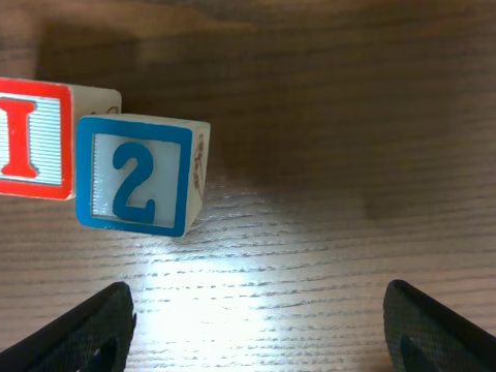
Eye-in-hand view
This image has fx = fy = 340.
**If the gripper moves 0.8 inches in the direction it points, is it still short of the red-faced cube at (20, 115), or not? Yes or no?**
no

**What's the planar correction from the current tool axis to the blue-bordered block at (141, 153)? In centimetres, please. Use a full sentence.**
The sideways and vertical offset from the gripper's axis to the blue-bordered block at (141, 153) is 2.8 centimetres left and 4.3 centimetres up.

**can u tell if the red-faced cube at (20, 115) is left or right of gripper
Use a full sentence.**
To grasp the red-faced cube at (20, 115), the jaws have to slide left.

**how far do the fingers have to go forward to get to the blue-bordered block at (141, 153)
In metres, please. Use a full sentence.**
Projected onto the approach axis, the distance from the fingertips to the blue-bordered block at (141, 153) comes to 0.007 metres.

